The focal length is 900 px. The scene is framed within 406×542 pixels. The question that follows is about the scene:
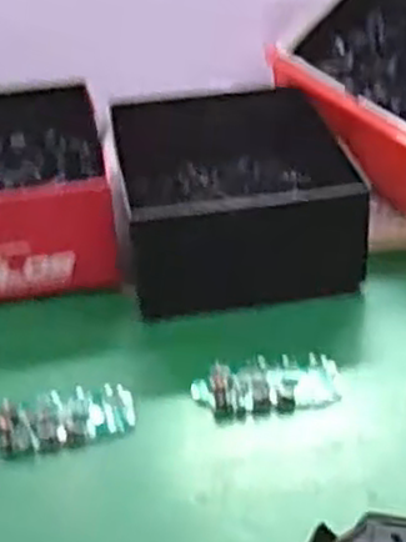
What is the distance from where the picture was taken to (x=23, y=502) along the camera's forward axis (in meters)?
0.553

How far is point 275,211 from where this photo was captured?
2.246ft

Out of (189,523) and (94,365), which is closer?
(189,523)

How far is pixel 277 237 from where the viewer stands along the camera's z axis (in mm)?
691

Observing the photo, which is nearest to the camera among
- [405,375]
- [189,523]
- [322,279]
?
[189,523]

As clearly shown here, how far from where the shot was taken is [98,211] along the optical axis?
702 mm

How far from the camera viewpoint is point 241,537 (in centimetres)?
53.2

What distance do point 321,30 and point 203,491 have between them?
510 mm

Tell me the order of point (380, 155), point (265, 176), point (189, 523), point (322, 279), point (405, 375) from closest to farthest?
1. point (189, 523)
2. point (405, 375)
3. point (322, 279)
4. point (380, 155)
5. point (265, 176)

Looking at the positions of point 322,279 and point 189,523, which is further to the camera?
point 322,279

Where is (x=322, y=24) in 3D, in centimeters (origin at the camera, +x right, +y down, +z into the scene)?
(11.9, -24.4, 88.7)

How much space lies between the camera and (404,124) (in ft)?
2.453

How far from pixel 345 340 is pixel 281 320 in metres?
0.051

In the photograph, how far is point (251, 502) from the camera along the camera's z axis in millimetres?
547

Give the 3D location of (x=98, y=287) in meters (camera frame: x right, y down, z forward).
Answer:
(-0.085, 0.014, 0.738)

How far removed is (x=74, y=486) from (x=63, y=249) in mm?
214

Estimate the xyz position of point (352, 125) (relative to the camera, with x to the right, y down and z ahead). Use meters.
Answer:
(0.133, -0.129, 0.794)

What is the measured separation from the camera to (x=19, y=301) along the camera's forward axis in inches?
28.96

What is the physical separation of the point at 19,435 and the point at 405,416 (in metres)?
0.252

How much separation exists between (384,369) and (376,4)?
15.94 inches

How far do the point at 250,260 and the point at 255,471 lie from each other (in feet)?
0.616

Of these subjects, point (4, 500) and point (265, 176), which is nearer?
point (4, 500)

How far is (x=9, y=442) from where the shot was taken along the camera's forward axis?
586mm
